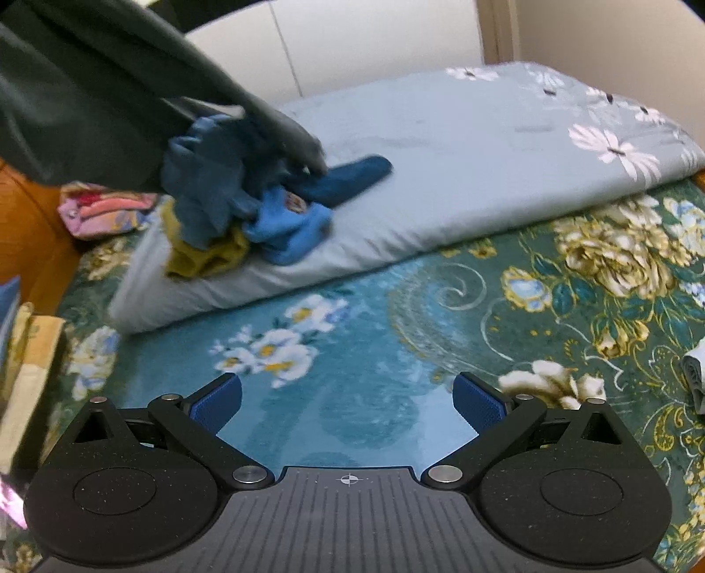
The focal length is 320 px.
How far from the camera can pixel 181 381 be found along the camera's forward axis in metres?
0.483

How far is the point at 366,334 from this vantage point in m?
0.450

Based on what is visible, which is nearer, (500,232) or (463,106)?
(500,232)

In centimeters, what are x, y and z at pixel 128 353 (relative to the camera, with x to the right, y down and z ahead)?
(-44.7, 10.4, 55.7)

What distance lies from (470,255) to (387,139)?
0.396 m

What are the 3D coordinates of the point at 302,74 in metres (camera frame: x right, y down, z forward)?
(-0.229, -1.146, 1.356)

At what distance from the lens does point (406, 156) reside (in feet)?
2.082

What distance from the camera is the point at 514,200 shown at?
476mm

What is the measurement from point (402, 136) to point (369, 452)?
672mm

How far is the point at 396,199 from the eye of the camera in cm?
55.1

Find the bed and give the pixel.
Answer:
(353, 406)

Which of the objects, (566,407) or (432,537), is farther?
(566,407)

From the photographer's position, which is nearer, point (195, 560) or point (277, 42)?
point (195, 560)

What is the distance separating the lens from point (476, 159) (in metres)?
0.570

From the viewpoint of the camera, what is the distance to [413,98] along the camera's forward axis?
88.7cm

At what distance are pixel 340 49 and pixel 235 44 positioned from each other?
528 millimetres

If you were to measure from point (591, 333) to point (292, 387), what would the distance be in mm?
414

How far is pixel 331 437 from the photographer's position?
371 millimetres
